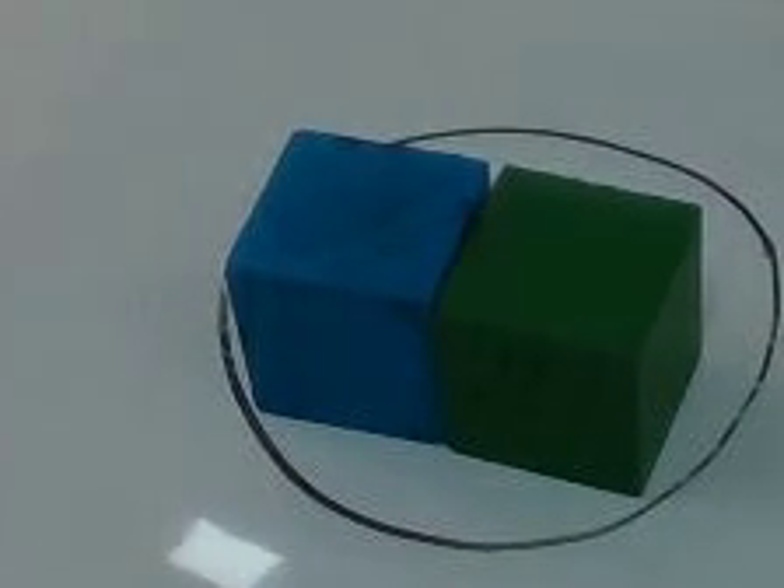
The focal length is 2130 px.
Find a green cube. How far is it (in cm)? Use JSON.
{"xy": [568, 320], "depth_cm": 46.6}
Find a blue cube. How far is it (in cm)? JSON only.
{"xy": [351, 239], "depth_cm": 48.3}
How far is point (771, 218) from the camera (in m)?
0.560
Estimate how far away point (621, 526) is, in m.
0.493
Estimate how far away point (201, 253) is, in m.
0.561
